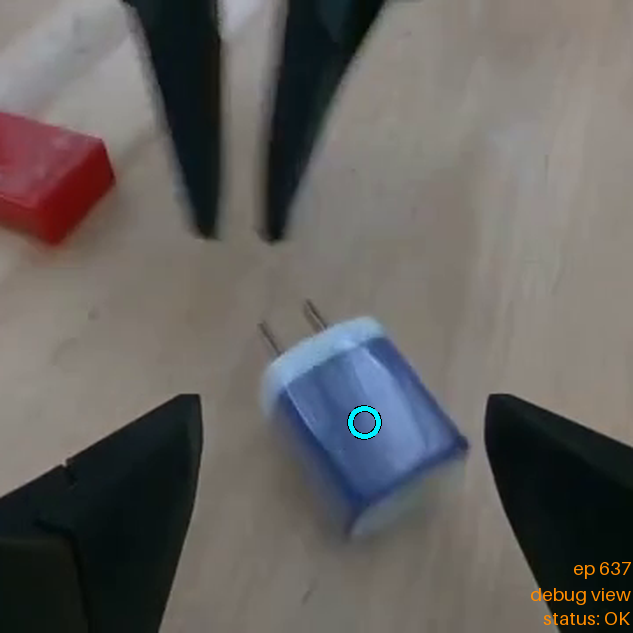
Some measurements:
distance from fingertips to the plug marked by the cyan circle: 0.4 centimeters.
